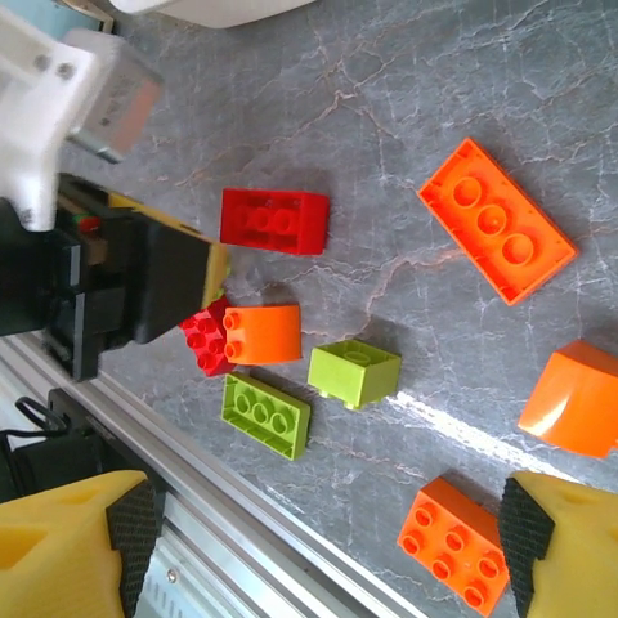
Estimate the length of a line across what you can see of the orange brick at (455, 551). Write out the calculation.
Actual size: about 3.7 cm
Edges: (434, 577), (489, 512)
Size in pixels = sqrt((489 - 434)^2 + (577 - 512)^2) = 85 px
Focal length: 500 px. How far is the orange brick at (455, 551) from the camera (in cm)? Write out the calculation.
Distance from the camera = focal length * actual size / size in pixels = 500 * 3.7 / 85 = 21.8 cm
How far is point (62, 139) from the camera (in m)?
0.179
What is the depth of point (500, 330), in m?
0.215
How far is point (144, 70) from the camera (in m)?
0.189
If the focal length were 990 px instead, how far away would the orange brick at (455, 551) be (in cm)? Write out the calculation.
Distance from the camera = focal length * actual size / size in pixels = 990 * 3.7 / 85 = 43.1 cm
